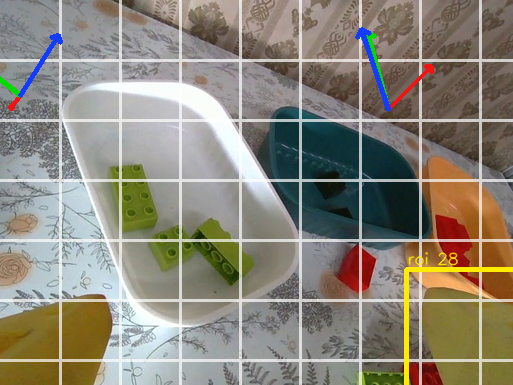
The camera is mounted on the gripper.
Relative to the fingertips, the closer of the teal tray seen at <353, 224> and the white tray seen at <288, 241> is the white tray.
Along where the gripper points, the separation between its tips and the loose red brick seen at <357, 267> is 22.9 cm.
